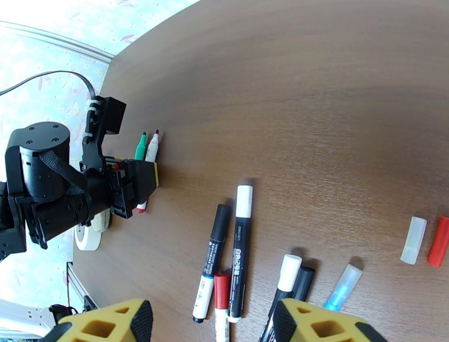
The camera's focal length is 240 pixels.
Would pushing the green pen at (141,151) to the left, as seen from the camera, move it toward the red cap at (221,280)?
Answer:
no
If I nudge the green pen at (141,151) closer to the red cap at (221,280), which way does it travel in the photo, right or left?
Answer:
right
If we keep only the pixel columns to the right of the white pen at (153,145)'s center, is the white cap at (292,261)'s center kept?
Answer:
yes
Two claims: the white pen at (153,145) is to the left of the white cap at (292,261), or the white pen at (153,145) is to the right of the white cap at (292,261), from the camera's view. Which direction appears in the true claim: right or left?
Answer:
left
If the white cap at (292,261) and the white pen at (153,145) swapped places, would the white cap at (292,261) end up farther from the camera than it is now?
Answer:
yes
